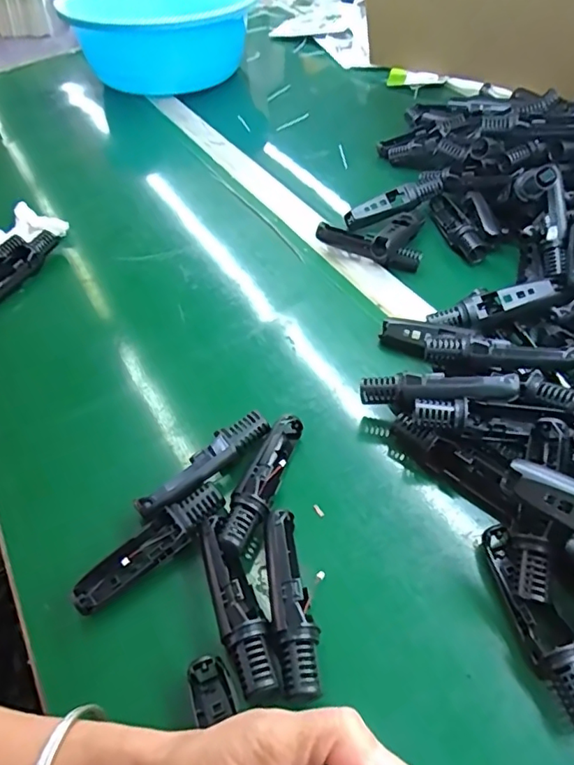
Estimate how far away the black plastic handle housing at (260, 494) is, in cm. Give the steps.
Opposite edges: (293, 416), (225, 552)
True size ~ 11.9 cm
Size in pixels = sqrt((293 - 225)**2 + (552 - 416)**2) = 152 px
Focal length ~ 540 px
Depth = focal length * true size / size in pixels = 540 * 11.9 / 152 = 42.3 cm
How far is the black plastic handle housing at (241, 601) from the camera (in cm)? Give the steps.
Opposite edges: (201, 524), (271, 698)
True size ~ 12.6 cm
Size in pixels = sqrt((271 - 201)**2 + (698 - 524)**2) = 188 px
Depth = focal length * true size / size in pixels = 540 * 12.6 / 188 = 36.2 cm
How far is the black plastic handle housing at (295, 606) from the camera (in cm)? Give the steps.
Opposite edges: (275, 511), (307, 701)
True size ~ 12.9 cm
Size in pixels = sqrt((307 - 275)**2 + (701 - 511)**2) = 193 px
Depth = focal length * true size / size in pixels = 540 * 12.9 / 193 = 36.1 cm
